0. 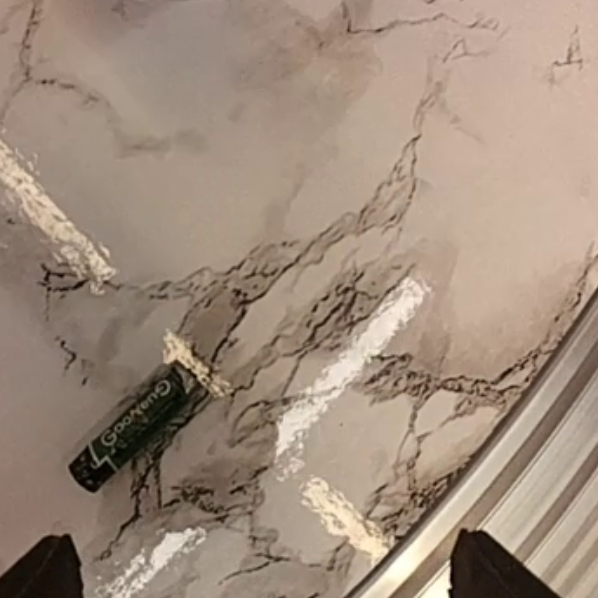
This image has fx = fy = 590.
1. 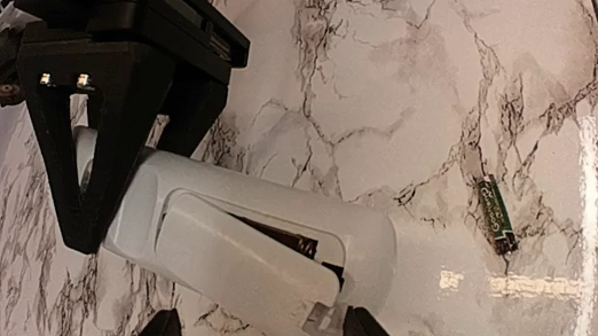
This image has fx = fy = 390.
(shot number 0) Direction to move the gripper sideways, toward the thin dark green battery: left.
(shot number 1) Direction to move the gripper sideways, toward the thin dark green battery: right.
